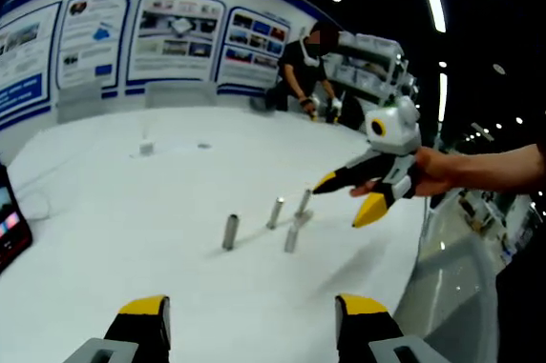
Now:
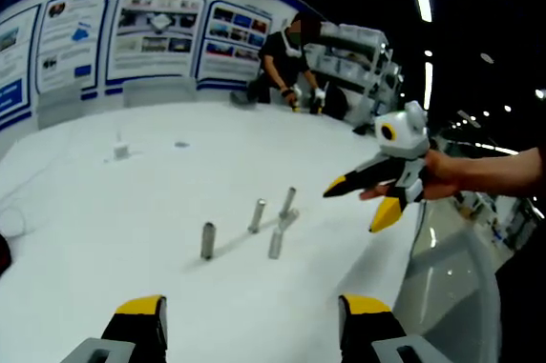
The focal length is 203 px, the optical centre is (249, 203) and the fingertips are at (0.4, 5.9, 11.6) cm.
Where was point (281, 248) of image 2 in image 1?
[296, 245]
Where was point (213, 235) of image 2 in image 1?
[236, 227]
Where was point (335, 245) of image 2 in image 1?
[345, 245]
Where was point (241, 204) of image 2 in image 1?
[260, 201]
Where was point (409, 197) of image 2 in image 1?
[397, 194]
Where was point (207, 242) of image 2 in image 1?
[230, 233]
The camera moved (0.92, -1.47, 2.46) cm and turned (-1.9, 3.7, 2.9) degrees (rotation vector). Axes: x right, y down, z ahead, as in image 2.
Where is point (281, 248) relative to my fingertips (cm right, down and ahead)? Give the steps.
Match in image 1: (296, 245)
Lens distortion: small
Corrected for the turn = (296, 245) rotated by (1.9, -3.7, -2.9) degrees = (284, 235)
Parallax in y = 235 - 248 = -13 px
Pixels from centre = 235 - 203 = 32 px
Depth = (focal length × move down - pixels from centre × move ahead) / parallax = (203 × (-1.47) - 32 × 2.46) / (-13) = (-298.41 - 78.72) / (-13) = -377.13 / (-13) = 29.0 cm
Right of the camera ≈ 4.7 cm
Down from the camera ≈ 6.6 cm
Offset = (right, down, depth) - fingertips = (4.7, 6.6, 29.0) - (0.4, 5.9, 11.6) = (4.3, 0.7, 17.4) cm
Would the fingertips close on that exact spot? no
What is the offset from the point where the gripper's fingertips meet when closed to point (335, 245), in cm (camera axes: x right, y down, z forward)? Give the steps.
Match in image 1: (345, 245)
Lens distortion: too large to triangulate
Depth by eye ≈ 31.6 cm
Right of the camera ≈ 14.5 cm
Down from the camera ≈ 7.0 cm
Offset = (right, down, depth) - fingertips = (14.5, 7.0, 31.6) - (0.4, 5.9, 11.6) = (14.1, 1.1, 20.0) cm
Would the fingertips close on that exact spot? no
